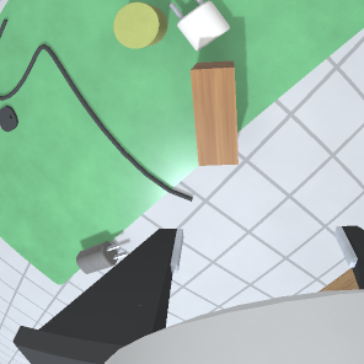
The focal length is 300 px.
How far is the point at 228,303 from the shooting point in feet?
1.192

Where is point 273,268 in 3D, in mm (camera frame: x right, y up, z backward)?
(102, -100, -326)

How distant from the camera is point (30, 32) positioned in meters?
0.237

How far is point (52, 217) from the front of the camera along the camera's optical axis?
335 mm

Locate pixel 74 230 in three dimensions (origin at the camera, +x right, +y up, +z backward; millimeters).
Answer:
(-126, -57, -339)

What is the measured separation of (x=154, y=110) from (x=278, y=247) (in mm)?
192

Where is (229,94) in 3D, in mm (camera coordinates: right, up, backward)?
(31, 59, -197)

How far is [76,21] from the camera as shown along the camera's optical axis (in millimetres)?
228

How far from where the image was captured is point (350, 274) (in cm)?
137.5

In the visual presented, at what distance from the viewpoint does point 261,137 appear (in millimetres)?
256

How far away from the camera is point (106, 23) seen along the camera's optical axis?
0.742ft

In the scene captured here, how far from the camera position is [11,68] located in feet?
0.839

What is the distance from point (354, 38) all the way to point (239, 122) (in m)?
0.124

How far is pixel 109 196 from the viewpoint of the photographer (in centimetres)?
30.8

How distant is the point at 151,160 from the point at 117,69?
8.8cm
